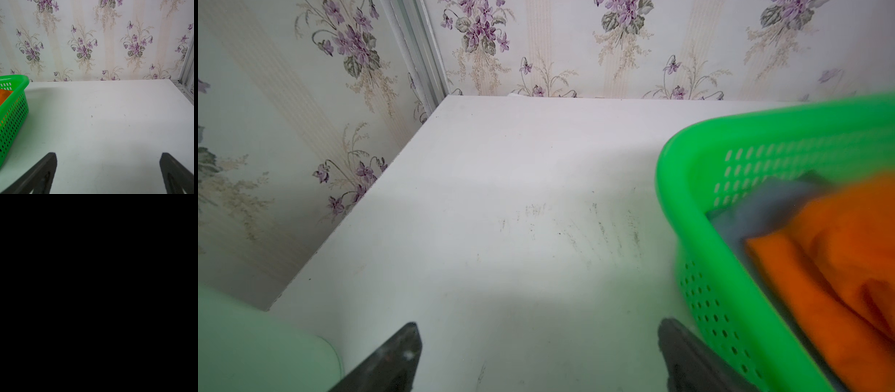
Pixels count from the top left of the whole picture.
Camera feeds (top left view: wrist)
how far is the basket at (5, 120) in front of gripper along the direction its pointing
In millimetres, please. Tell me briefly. 106 millimetres ahead.
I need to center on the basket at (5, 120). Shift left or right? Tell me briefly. Confirmed: left.
